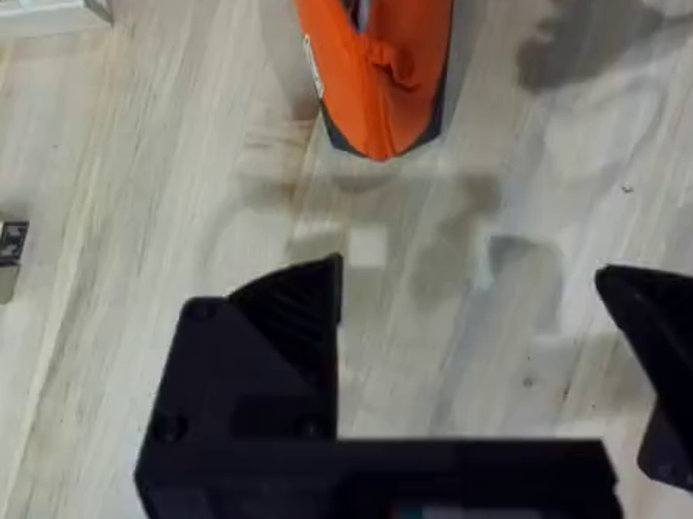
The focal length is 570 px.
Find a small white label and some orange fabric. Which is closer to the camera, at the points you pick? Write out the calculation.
Small white label: pixel (318, 81), depth ≈ 36.4 cm
Orange fabric: pixel (380, 66), depth ≈ 31.2 cm
Comparison: 31.2 < 36.4
Closer to the camera: orange fabric
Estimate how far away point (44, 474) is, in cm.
42.6
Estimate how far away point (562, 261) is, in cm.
39.9
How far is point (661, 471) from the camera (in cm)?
39.0
